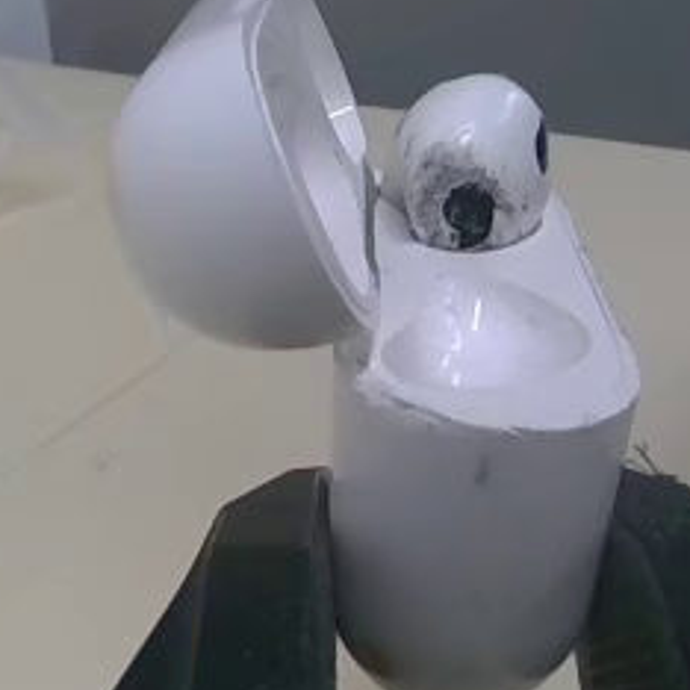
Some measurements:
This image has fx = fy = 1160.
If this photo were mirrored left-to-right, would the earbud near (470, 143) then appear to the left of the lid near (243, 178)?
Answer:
yes
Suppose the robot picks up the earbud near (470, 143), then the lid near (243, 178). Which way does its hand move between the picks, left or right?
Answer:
left
